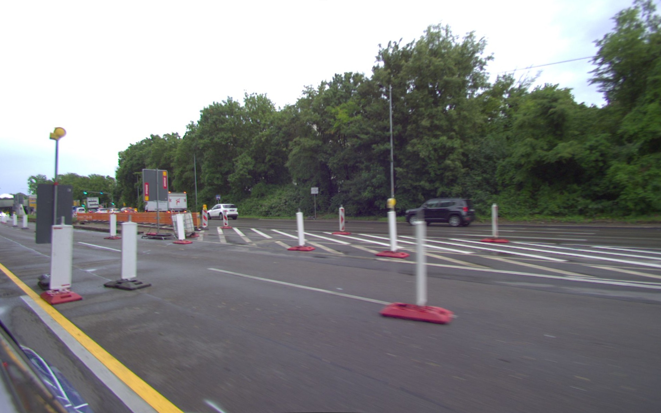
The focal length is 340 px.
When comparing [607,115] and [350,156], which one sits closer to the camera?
[607,115]

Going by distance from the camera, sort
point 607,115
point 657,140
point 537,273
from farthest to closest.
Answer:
point 607,115 > point 657,140 > point 537,273

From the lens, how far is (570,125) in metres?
20.7

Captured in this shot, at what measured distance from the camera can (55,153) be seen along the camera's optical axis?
23.4 feet

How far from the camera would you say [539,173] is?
79.3ft

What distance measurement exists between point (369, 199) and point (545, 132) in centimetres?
1236

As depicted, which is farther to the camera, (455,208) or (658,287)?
(455,208)

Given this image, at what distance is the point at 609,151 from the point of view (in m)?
18.6

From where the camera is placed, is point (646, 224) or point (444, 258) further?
point (646, 224)

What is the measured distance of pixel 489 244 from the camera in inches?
448

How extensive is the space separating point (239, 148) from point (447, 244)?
141 feet

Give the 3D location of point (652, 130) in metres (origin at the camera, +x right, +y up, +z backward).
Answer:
(16.98, 3.76, -17.83)

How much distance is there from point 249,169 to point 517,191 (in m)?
30.5

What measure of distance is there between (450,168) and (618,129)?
1052 cm

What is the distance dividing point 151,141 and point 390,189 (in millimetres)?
65683

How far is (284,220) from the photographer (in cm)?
3475

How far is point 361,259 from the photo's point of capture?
31.4 ft

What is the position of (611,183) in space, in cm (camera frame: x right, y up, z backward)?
(1581, 117, -1901)

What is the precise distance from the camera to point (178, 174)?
5966cm

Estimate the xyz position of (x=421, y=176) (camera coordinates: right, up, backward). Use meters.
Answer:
(7.34, 2.16, -26.12)

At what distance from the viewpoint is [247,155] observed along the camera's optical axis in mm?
45123

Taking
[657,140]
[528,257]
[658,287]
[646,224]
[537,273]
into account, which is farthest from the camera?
[657,140]

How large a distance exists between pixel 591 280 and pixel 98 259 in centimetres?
1321
